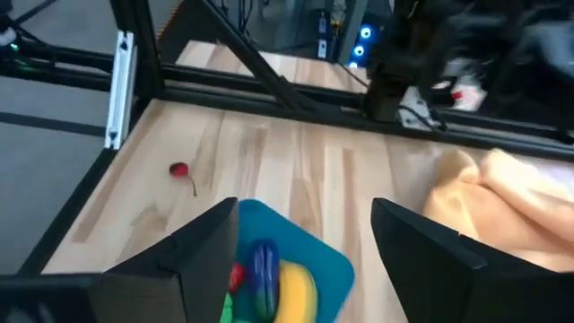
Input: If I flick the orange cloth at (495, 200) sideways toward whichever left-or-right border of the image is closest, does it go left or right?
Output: Right.
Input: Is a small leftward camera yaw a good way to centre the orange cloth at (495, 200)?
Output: No.
